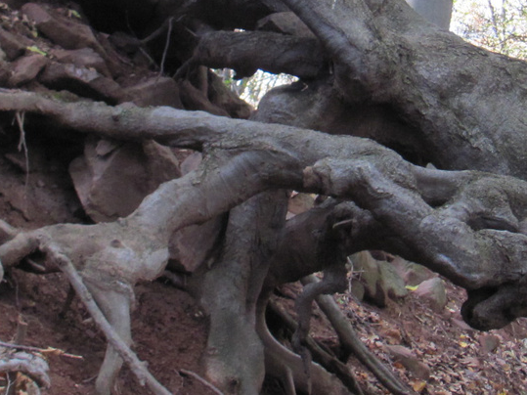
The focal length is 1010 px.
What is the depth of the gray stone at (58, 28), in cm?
505.9
